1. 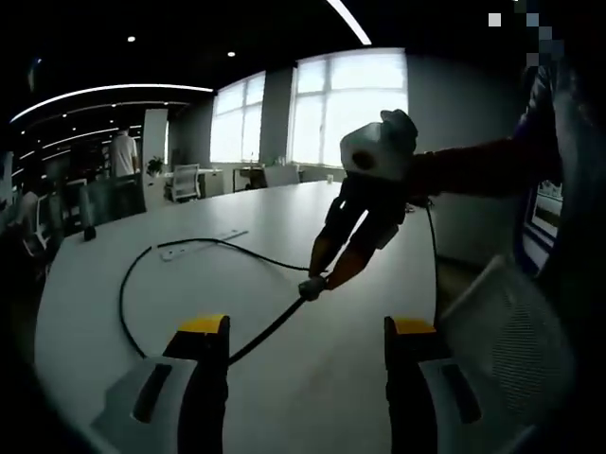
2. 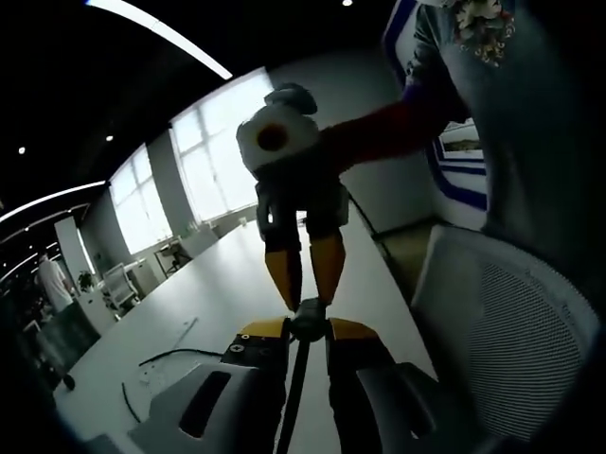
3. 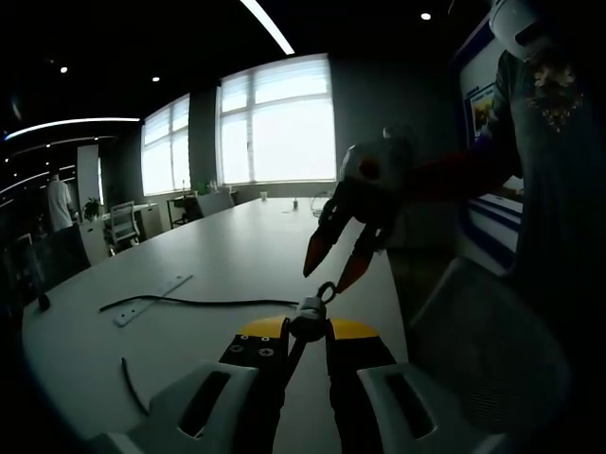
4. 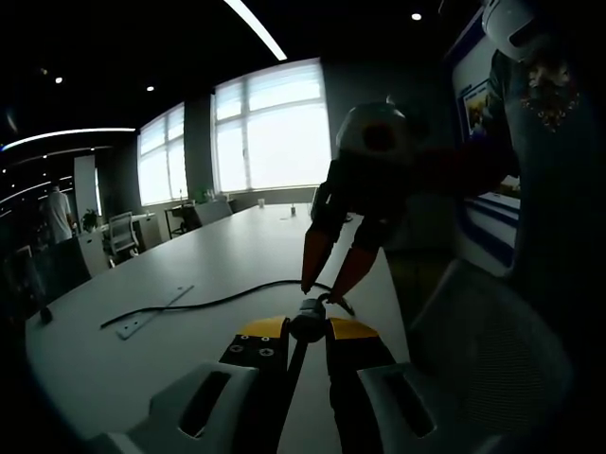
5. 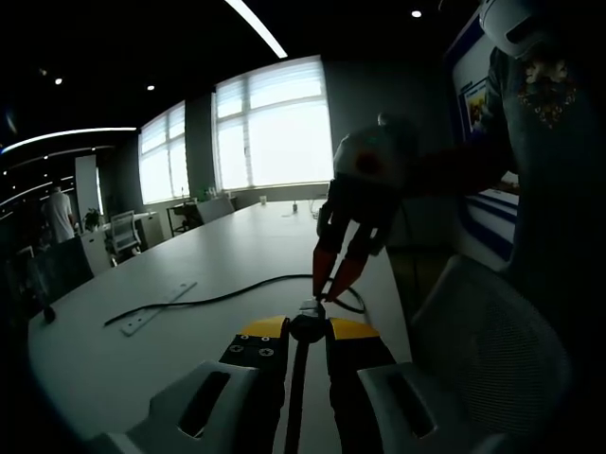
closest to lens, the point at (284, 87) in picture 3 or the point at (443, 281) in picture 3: The point at (443, 281) in picture 3
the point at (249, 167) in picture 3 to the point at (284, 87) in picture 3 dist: 1.29 m
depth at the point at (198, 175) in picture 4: 2.98 m
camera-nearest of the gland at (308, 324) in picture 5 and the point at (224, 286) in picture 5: The gland at (308, 324) in picture 5
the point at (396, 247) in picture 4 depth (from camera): 2.45 m
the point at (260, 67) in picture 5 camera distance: 2.19 m
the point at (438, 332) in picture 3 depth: 0.23 m
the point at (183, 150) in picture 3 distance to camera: 3.11 m
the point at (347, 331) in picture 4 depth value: 0.09 m
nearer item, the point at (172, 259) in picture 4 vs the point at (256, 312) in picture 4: The point at (256, 312) in picture 4
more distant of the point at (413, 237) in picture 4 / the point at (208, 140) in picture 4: The point at (208, 140) in picture 4
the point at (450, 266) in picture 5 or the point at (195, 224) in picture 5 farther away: The point at (195, 224) in picture 5
